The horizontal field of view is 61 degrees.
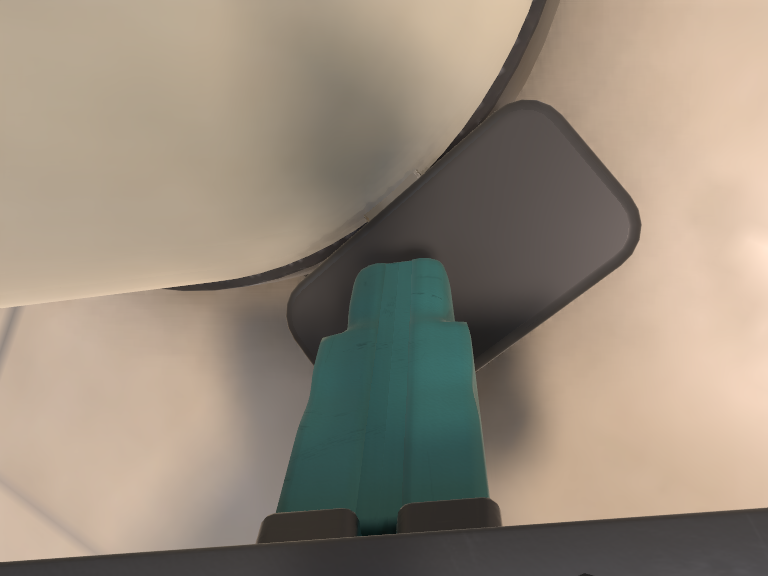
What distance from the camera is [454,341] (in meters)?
0.113

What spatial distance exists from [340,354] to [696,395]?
0.426 feet

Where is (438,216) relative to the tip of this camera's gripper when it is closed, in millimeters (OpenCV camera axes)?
(9, -25, 17)

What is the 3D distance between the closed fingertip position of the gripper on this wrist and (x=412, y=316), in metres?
0.030

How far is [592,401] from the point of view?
0.670 ft

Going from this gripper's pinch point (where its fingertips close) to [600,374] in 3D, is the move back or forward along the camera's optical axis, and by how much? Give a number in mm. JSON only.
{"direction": "forward", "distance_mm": 49}

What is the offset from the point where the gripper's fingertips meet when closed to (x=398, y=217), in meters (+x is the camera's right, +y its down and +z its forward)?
(-0.002, -0.025, 0.021)

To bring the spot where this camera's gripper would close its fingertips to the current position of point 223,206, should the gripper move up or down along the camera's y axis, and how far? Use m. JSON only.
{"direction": "up", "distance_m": 0.021}

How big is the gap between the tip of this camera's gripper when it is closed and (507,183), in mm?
43

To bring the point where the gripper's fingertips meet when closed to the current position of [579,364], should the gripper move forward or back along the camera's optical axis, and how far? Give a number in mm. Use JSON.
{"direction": "forward", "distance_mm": 51}

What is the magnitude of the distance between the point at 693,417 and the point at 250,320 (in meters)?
0.151

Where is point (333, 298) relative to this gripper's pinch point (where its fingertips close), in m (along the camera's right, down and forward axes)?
(-0.020, -0.003, 0.029)

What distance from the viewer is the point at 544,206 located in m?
0.162

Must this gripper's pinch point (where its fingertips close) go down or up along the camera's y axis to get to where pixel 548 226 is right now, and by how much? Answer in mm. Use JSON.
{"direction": "up", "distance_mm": 21}

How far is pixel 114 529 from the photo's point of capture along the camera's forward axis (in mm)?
268

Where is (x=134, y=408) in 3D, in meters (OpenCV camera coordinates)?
(-0.099, 0.048, 0.260)

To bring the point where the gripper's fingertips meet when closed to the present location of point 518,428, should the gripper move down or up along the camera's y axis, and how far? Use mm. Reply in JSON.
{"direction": "down", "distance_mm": 40}

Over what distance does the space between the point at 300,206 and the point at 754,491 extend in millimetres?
156

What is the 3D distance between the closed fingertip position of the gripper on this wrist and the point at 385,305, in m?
0.025

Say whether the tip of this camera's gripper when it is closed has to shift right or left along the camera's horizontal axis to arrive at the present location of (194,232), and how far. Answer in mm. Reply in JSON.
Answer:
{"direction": "left", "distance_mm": 41}
